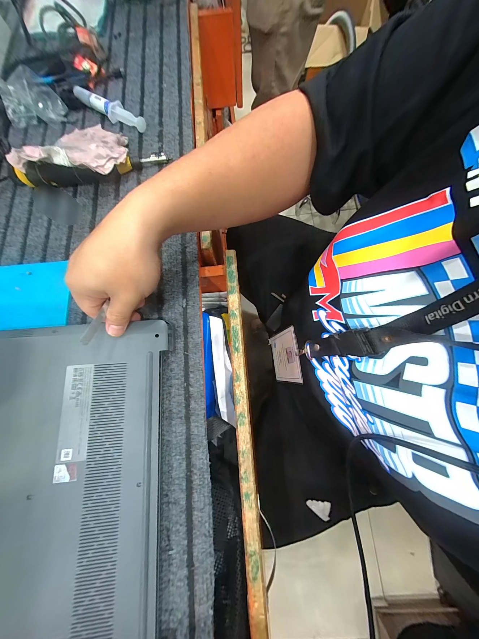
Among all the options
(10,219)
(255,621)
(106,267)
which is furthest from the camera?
(10,219)

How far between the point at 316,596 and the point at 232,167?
1.432m

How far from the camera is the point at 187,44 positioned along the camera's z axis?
419 mm

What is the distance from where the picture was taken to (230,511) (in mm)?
282

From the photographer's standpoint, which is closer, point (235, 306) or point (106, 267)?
point (106, 267)

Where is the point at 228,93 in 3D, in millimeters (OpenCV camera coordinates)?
(-34, -666, 615)

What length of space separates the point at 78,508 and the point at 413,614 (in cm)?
127.7

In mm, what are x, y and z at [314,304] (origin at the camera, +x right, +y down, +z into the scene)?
(114, -22, 318)

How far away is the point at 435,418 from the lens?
0.166 m

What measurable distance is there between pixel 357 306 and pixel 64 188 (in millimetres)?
479

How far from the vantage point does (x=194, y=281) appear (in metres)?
0.299

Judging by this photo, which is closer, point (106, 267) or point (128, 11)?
point (106, 267)

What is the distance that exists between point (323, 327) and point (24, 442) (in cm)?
37.9

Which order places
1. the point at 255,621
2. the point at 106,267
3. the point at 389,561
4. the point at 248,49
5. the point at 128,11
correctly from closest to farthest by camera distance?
1. the point at 106,267
2. the point at 255,621
3. the point at 128,11
4. the point at 389,561
5. the point at 248,49

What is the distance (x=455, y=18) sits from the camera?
147mm

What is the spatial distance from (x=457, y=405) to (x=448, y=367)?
34mm

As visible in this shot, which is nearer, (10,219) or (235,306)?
(235,306)

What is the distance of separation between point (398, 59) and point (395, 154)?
6.5 centimetres

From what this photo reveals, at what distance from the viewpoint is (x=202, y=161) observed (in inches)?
7.89

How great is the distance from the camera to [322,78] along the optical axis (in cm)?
21.8

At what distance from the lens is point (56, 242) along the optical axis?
12.70 inches

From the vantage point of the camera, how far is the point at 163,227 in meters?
0.198

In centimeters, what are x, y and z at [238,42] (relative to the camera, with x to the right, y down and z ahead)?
(-0.2, -68.5, 51.7)
